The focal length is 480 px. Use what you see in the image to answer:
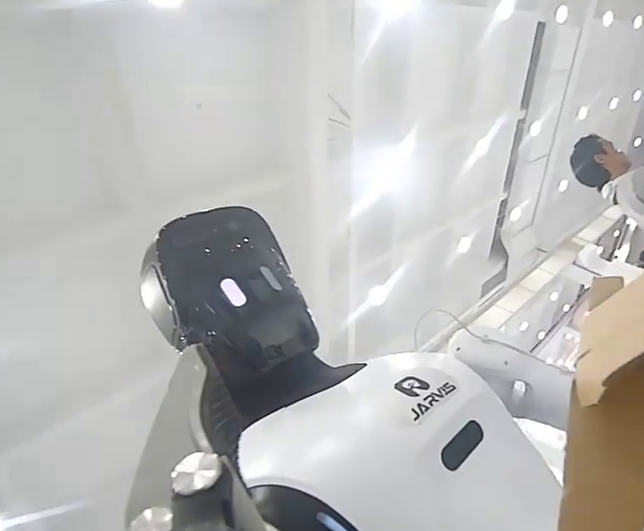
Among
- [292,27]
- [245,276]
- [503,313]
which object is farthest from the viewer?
[503,313]

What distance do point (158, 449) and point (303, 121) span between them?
14.976 feet

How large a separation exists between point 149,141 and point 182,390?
4087 millimetres

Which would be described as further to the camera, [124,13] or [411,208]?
[411,208]

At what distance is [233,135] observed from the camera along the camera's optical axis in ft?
13.847

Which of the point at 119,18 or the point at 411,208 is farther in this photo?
the point at 411,208

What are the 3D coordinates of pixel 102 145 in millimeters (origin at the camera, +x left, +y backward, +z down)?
(1484, -3776, -815)

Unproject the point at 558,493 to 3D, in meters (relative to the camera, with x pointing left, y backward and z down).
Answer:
(-0.241, -0.430, 0.235)

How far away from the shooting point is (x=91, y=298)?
3.962 meters

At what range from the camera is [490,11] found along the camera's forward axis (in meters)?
5.237

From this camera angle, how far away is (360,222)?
5088 millimetres

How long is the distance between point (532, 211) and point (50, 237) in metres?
5.718

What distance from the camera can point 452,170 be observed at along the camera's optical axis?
5.548 meters

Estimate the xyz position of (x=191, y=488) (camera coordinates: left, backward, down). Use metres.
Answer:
(0.023, -0.087, 0.040)

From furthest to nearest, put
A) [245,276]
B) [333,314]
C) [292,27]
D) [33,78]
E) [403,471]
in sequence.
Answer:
[333,314], [292,27], [33,78], [245,276], [403,471]

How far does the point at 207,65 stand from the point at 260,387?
3879mm

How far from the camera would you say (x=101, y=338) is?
4.049m

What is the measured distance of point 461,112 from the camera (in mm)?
5409

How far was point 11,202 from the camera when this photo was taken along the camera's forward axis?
357.7 cm

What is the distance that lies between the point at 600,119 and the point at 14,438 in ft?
25.728

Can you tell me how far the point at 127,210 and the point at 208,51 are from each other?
4.393ft

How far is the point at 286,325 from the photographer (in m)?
0.584

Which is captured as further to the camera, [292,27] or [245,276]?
[292,27]
